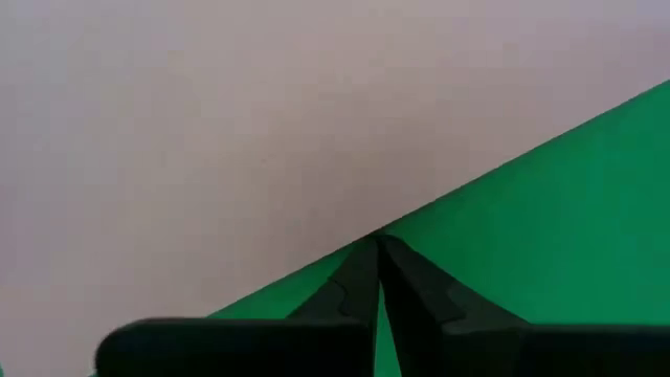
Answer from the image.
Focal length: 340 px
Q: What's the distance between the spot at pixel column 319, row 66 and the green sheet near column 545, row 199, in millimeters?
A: 84 millimeters.
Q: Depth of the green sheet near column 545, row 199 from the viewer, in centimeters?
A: 10.8 centimeters.
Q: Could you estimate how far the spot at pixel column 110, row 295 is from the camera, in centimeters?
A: 10.9 centimeters.
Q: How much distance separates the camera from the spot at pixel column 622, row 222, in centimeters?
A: 10.7 centimeters.
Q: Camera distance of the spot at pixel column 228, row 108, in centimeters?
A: 10.7 centimeters.
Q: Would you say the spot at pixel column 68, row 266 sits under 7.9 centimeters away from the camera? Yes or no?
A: No.
